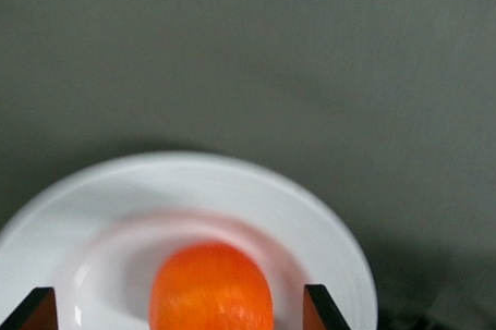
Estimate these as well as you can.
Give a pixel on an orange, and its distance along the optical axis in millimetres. 212,310, 200mm
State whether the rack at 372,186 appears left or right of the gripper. not in view
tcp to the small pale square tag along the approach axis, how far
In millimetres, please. no small pale square tag in this image
